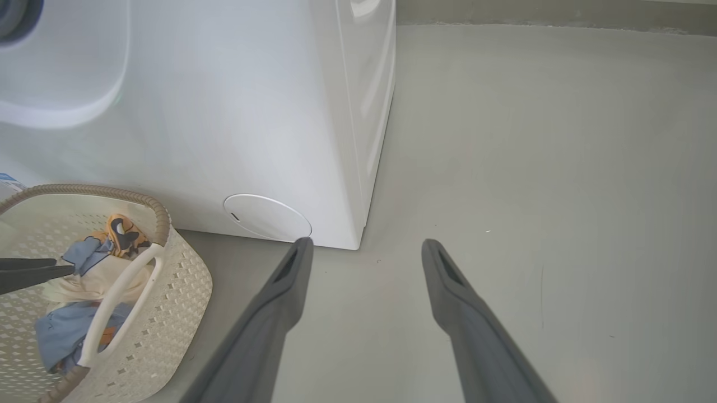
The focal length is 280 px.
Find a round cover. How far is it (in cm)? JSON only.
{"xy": [268, 217], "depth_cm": 33.4}
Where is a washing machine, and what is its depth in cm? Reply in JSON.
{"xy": [223, 112], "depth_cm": 20.8}
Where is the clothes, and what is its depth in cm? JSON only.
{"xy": [84, 280], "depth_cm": 31.3}
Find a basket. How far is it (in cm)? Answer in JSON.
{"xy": [179, 290], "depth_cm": 30.8}
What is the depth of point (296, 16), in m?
0.146
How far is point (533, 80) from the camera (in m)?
0.575
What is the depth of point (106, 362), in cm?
22.6
